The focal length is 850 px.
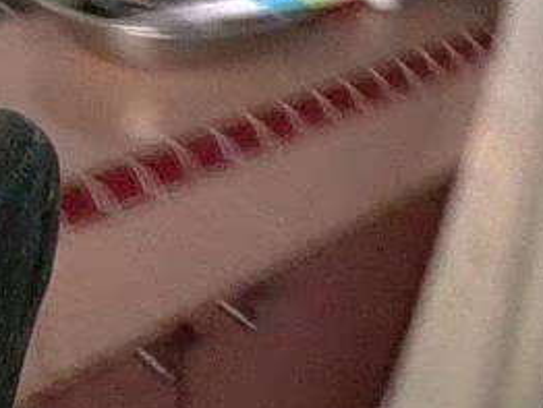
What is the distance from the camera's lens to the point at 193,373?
0.473 metres

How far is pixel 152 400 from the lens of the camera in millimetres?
459

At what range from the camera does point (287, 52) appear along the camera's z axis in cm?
39.5

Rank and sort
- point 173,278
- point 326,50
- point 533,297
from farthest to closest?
point 533,297 > point 326,50 > point 173,278

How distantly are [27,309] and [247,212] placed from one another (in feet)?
0.830

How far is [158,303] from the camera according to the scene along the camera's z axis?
33.1 centimetres

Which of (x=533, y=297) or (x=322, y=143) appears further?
(x=533, y=297)

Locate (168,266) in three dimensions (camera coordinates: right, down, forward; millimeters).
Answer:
(-40, 24, 326)

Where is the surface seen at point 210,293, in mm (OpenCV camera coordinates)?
(-26, 37, 352)

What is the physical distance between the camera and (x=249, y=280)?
14.63 inches

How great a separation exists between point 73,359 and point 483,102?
25.6 cm

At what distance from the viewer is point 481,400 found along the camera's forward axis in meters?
0.536

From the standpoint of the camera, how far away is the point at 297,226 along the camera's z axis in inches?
14.88

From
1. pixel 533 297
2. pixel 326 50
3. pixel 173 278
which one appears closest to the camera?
pixel 173 278

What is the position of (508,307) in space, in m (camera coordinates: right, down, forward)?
(0.141, 0.061, 0.505)

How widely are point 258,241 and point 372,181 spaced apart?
0.249 ft

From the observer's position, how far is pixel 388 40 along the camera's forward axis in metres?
0.421

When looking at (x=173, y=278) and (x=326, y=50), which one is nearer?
(x=173, y=278)

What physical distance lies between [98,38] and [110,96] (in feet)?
0.127

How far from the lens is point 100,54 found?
36.9cm

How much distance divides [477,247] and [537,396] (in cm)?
14.7

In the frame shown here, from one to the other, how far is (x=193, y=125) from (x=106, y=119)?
3.4 cm
